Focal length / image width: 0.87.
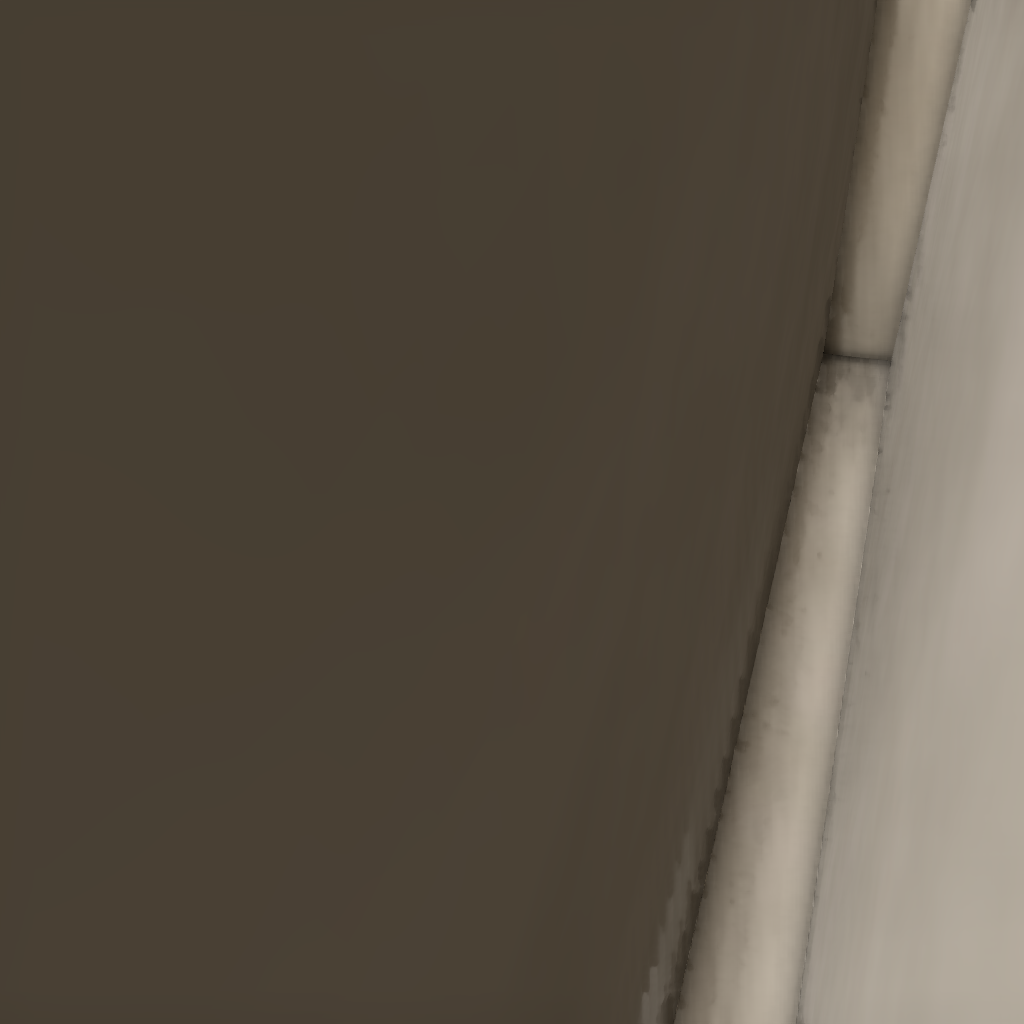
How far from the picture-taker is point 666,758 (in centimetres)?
60.5

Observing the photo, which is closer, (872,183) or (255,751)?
(255,751)

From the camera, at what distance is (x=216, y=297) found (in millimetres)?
107

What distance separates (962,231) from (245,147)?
95.7 cm

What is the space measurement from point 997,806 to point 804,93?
566 mm

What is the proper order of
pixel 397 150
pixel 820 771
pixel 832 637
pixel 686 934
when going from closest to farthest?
pixel 397 150
pixel 686 934
pixel 820 771
pixel 832 637

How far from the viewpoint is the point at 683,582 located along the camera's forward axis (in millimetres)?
532

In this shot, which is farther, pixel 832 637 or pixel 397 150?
pixel 832 637

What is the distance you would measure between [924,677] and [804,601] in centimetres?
107.2

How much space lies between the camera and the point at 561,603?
0.916 ft

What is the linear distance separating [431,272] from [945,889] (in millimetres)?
380

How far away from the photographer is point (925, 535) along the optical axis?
2.388 feet

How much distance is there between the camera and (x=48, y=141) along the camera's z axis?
0.268 feet

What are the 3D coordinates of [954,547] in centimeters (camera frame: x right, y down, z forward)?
(27.7, 2.2, 55.9)

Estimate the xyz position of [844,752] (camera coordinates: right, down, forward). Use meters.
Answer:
(0.448, 0.324, 1.203)

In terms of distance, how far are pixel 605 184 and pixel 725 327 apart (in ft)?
0.928

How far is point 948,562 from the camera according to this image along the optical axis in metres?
0.572

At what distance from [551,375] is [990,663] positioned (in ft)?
0.903

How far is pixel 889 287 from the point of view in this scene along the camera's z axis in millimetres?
1930

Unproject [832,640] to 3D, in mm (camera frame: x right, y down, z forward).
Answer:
(559, 224, 1558)

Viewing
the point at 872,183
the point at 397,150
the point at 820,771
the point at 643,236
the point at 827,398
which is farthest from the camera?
the point at 827,398

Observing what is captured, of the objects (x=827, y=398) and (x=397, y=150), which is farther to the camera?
(x=827, y=398)

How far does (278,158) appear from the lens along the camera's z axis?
0.113m
